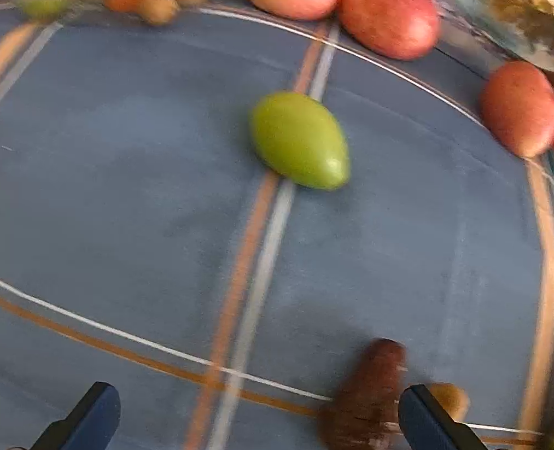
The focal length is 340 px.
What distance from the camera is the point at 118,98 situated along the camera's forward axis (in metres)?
0.168

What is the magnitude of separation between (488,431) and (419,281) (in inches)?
4.18

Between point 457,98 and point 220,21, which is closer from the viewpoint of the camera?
point 220,21

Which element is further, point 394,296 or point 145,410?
point 394,296

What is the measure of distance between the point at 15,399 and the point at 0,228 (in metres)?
0.085

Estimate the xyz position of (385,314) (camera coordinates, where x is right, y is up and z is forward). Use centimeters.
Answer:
(5.4, -4.2, 15.4)

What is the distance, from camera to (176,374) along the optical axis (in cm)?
12.4

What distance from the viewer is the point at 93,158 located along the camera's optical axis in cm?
15.1

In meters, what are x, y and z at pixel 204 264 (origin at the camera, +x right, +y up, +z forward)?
(-0.032, -0.017, 0.144)

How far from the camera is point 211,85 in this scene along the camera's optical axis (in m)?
0.182

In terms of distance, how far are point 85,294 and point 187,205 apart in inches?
2.44

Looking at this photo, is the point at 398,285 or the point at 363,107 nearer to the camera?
the point at 398,285

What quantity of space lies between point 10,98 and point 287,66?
18.0 centimetres

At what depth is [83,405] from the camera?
0.074 meters

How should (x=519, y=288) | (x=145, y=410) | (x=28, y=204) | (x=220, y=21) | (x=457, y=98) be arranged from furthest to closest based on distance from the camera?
(x=457, y=98), (x=220, y=21), (x=519, y=288), (x=28, y=204), (x=145, y=410)

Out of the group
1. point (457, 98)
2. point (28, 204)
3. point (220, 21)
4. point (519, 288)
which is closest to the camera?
point (28, 204)

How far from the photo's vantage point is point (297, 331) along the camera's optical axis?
0.142 m

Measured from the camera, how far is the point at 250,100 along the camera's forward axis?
18.3 cm

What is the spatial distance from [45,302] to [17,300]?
0.016 m

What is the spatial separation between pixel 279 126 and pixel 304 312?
0.277 feet

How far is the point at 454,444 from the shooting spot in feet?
0.210

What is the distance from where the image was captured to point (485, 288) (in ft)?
0.567

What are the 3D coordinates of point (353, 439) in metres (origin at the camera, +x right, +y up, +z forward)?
(0.031, -0.081, 0.108)
